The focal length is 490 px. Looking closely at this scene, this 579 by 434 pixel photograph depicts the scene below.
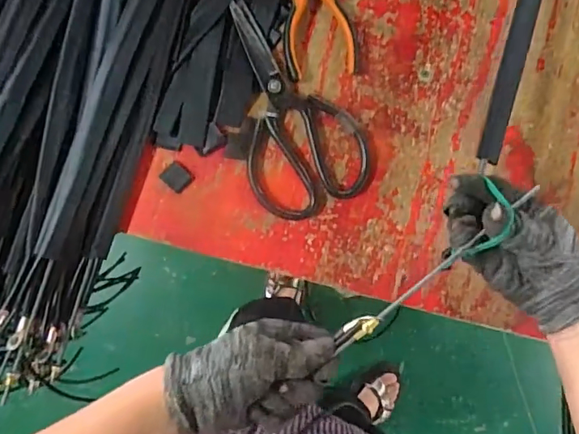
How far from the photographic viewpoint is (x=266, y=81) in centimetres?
46.9

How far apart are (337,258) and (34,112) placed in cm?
31.3

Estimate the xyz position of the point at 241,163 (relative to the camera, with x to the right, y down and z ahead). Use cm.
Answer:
(-4.7, -5.4, 48.8)

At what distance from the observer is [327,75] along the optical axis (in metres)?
0.480

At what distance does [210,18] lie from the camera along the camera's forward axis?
47.3cm

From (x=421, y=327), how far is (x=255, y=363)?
3.355ft

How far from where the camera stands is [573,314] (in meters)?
0.329

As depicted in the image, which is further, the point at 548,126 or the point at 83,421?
the point at 548,126

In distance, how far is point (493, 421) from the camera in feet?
4.139

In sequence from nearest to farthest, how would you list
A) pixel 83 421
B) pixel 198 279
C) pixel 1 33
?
1. pixel 83 421
2. pixel 1 33
3. pixel 198 279

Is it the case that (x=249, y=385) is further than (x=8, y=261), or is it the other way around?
(x=8, y=261)

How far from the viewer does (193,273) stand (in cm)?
128.7

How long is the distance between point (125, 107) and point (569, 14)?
445mm

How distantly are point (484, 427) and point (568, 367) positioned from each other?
1.077m

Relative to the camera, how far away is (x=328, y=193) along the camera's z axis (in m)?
0.485

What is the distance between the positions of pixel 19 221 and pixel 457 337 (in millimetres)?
1096

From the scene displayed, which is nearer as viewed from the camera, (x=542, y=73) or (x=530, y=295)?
(x=530, y=295)

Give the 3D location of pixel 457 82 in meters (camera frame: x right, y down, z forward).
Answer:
(0.169, -0.135, 0.474)

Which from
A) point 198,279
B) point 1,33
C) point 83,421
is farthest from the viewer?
point 198,279

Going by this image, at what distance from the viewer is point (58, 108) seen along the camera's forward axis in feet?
1.501

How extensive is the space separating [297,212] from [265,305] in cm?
73.4

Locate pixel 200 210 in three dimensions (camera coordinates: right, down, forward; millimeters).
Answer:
(-87, -7, 490)

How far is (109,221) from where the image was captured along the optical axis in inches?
18.93
